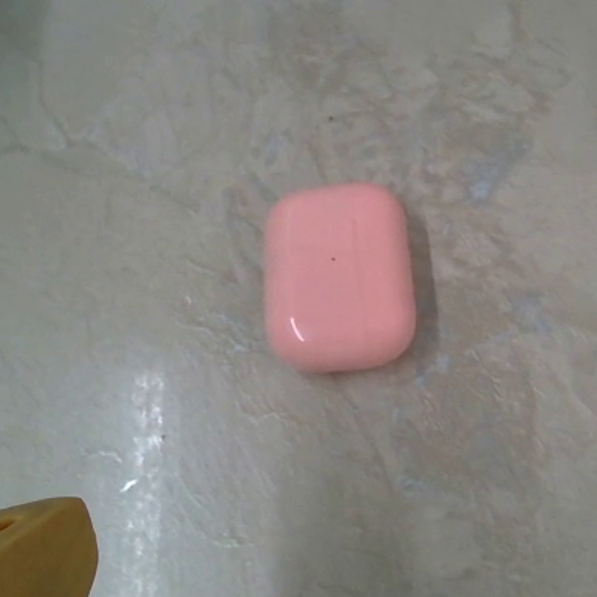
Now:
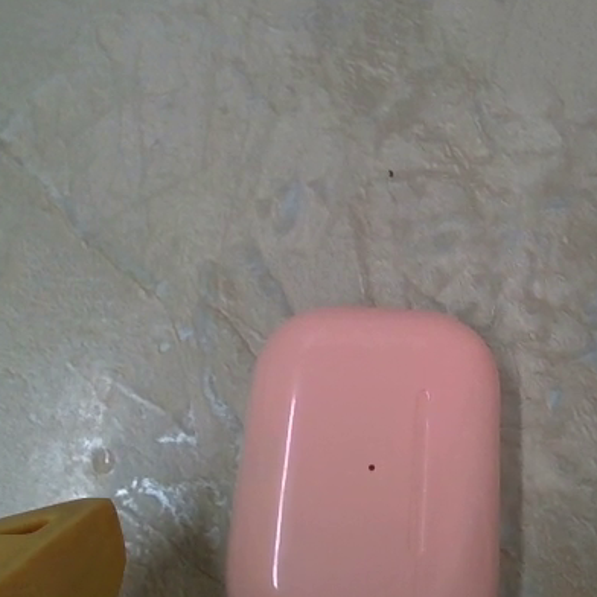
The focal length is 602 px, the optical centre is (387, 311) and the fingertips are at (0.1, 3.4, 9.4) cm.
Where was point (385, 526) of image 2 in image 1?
[344, 287]
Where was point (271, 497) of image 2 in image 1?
[282, 286]
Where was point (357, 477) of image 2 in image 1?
[326, 265]
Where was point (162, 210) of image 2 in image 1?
[195, 165]
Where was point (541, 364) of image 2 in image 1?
[437, 210]
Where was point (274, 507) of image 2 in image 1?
[285, 291]
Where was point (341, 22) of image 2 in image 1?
[285, 32]
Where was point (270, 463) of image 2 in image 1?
[279, 270]
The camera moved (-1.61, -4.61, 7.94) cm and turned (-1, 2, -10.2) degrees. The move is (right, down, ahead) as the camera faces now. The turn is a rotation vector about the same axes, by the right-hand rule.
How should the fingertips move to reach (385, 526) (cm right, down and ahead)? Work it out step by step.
In image 1: (344, 287)
Lens distortion: small
With the camera's turn undone = (344, 287) rotated by (1, -2, 10.2) degrees = (329, 267)
Shift in y = 267 - 526 = -259 px
Pixels from centre = 267 - 311 = -44 px
Depth = (focal length × move down - pixels from centre × move ahead) / shift = (602 × (-4.61) - (-44) × 7.94) / (-259) = (-2775.22 - (-349.36)) / (-259) = -2425.86 / (-259) = 9.4 cm
Right of the camera = (x - centre x) × depth / focal length = (385 - 387) × 9.4 / 602 = 0.0 cm
Down from the camera = (y - centre y) × depth / focal length = (526 - 311) × 9.4 / 602 = 3.4 cm
Offset = (right, down, depth) - fingertips = (0.0, 3.4, 9.4) - (0.1, 3.4, 9.4) = (-0.1, 0.0, 0.0) cm
Between the fingers? yes
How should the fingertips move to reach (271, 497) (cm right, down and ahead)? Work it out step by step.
In image 1: (282, 286)
Lens distortion: small
With the camera's turn undone = (282, 286) rotated by (1, -2, 10.2) degrees = (267, 255)
Shift in y = 255 - 497 = -242 px
Pixels from centre = 255 - 311 = -56 px
Depth = (focal length × move down - pixels from centre × move ahead) / shift = (602 × (-4.61) - (-56) × 7.94) / (-242) = (-2775.22 - (-444.64)) / (-242) = -2330.58 / (-242) = 9.6 cm
Right of the camera = (x - centre x) × depth / focal length = (271 - 387) × 9.6 / 602 = -1.8 cm
Down from the camera = (y - centre y) × depth / focal length = (497 - 311) × 9.6 / 602 = 3.0 cm
Offset = (right, down, depth) - fingertips = (-1.8, 3.0, 9.6) - (0.1, 3.4, 9.4) = (-1.9, -0.4, 0.2) cm
Between the fingers? yes
